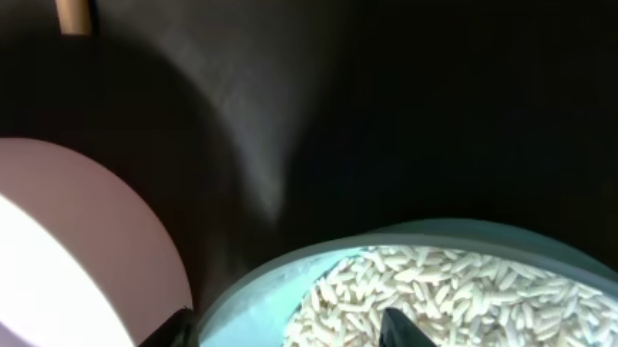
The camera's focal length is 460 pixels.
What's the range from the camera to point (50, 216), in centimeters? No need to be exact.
about 10 cm

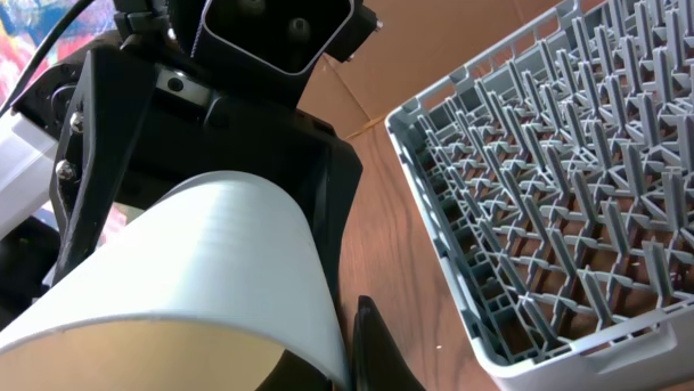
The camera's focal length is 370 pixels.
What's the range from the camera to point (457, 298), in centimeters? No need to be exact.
about 36 cm

